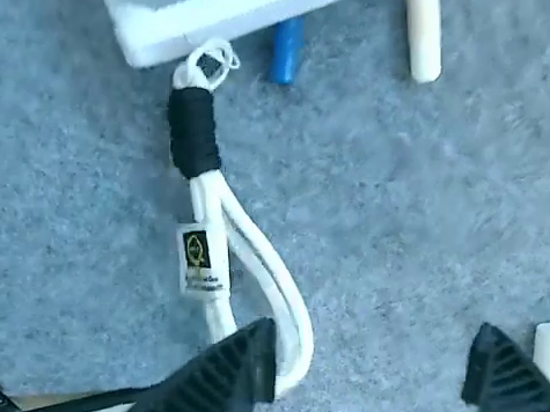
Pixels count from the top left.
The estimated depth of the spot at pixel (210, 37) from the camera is 0.18 m.
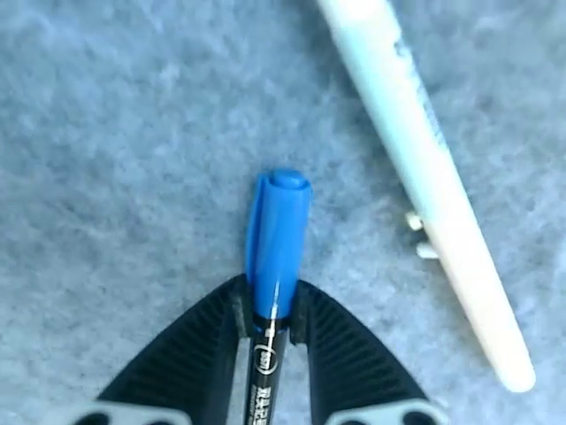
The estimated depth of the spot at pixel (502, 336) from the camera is 0.12 m.
